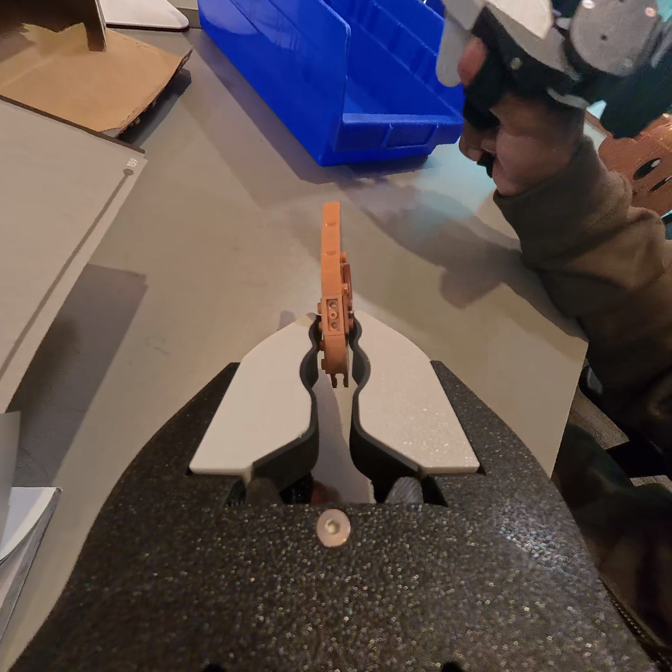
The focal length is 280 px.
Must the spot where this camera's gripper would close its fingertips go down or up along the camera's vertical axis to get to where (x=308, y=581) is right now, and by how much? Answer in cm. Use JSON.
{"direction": "down", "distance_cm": 4.8}

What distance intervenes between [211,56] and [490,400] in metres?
0.458

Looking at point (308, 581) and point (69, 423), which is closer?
point (308, 581)

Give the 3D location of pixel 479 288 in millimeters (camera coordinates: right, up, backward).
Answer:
(137, 45, -270)

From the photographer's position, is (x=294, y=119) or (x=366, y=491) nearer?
(x=366, y=491)

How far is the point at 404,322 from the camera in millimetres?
218

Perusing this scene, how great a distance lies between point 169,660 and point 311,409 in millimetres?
49

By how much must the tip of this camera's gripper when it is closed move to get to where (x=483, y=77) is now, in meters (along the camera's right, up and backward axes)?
(0.099, 0.163, -0.044)

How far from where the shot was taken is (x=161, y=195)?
20.1 cm

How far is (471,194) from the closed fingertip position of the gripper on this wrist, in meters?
0.328

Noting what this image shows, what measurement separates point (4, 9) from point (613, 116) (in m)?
0.477

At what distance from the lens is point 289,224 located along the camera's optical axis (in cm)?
22.9

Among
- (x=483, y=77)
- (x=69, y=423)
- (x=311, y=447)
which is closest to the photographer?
(x=311, y=447)

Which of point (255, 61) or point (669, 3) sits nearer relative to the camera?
point (255, 61)

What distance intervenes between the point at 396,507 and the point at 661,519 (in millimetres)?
378

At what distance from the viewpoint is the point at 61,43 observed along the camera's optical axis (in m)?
0.237

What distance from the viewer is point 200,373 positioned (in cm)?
15.2

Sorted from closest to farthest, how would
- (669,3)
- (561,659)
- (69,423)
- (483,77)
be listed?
(561,659), (69,423), (483,77), (669,3)

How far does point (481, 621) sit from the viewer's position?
0.040 metres

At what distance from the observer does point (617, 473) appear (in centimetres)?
38.8

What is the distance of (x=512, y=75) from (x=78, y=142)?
0.241 metres

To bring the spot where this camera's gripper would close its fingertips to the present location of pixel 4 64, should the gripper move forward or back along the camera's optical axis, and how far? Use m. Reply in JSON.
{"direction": "forward", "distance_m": 0.063}

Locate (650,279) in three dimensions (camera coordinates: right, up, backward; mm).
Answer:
(262, 47, -235)

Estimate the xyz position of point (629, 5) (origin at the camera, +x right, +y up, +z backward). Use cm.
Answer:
(17.4, 19.6, -16.8)

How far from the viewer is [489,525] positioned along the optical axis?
0.176ft

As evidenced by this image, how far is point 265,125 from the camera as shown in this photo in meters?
0.287
